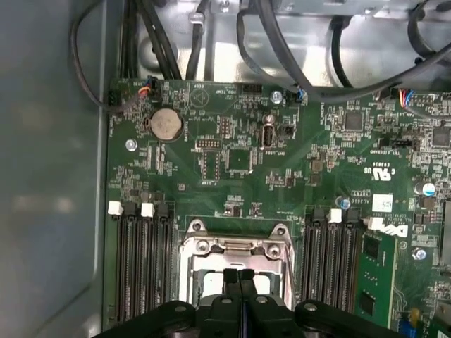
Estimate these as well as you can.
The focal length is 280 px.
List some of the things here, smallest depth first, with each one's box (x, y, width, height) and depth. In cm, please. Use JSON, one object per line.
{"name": "silver screw", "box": [304, 303, 13, 9], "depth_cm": 10.5}
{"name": "black cable", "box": [255, 0, 196, 104], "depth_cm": 12.0}
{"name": "black cable", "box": [407, 1, 44, 66], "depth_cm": 16.8}
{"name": "silver screw", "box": [268, 244, 12, 14], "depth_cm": 18.0}
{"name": "silver screw", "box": [196, 240, 13, 12], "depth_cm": 18.1}
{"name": "silver screw", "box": [270, 91, 13, 13], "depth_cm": 18.2}
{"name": "silver screw", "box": [412, 248, 15, 13], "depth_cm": 18.2}
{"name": "green motherboard", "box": [104, 80, 347, 257], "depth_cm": 18.4}
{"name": "silver screw", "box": [125, 139, 12, 12], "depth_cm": 18.4}
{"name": "black cable", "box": [330, 15, 23, 73], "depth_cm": 18.6}
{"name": "black cable", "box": [147, 4, 35, 76], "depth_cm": 19.1}
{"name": "black cable", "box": [135, 0, 38, 80], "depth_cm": 19.3}
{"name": "black cable", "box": [185, 0, 25, 80], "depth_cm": 19.7}

